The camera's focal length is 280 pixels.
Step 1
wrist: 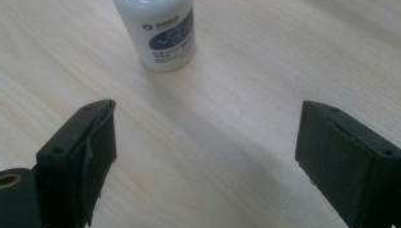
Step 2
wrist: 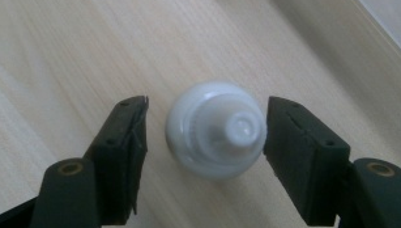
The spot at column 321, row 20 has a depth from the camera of 14.4 centimetres.
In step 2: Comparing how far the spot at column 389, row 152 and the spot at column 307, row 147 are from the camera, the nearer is the spot at column 307, row 147.
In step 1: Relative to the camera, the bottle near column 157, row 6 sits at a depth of 9.6 centimetres.
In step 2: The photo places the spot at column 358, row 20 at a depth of 14.5 centimetres.
